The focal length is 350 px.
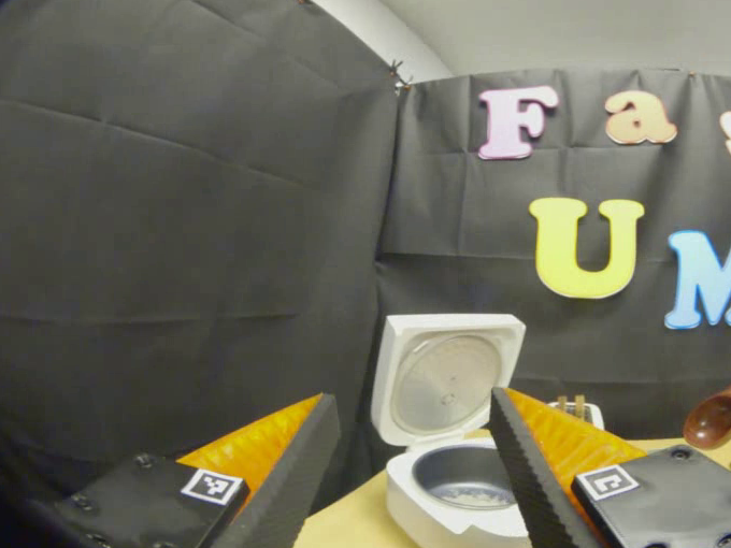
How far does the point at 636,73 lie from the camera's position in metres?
0.74

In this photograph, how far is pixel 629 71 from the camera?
76.2 centimetres

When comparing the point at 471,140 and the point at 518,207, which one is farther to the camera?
the point at 471,140

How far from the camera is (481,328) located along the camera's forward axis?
0.50 metres

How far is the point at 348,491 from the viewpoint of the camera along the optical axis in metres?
1.13

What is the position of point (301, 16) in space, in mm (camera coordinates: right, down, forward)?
(-256, -964, 833)

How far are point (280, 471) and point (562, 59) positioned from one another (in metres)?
3.37

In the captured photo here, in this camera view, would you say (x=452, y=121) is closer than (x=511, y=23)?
Yes

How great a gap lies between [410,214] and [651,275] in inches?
33.53

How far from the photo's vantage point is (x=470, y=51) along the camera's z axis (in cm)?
242.1

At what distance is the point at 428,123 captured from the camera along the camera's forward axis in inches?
49.40

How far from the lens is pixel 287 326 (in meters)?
0.94

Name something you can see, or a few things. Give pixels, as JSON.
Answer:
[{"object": "white rice cooker", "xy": [460, 521]}, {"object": "brown wooden spoon", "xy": [713, 416]}]

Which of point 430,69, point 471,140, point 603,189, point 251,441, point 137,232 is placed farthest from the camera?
point 430,69

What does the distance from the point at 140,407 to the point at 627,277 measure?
4.162 feet

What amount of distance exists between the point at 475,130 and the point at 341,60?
0.59 meters

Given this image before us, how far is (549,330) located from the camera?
87.7 centimetres

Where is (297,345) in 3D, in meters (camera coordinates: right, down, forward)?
(-0.201, 0.236, 0.968)
